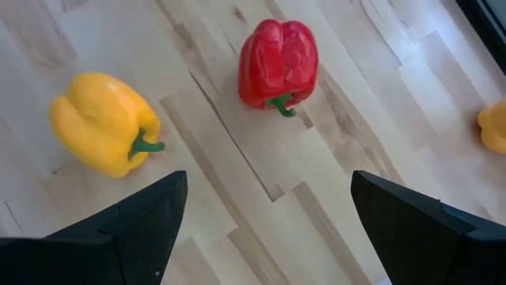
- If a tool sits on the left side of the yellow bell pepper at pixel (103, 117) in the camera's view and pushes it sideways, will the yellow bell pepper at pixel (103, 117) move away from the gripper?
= no
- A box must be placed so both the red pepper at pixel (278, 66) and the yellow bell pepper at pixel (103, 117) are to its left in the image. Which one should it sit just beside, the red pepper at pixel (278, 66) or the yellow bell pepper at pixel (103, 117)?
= the red pepper
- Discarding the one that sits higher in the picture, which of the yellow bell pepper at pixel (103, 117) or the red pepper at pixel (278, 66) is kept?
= the yellow bell pepper
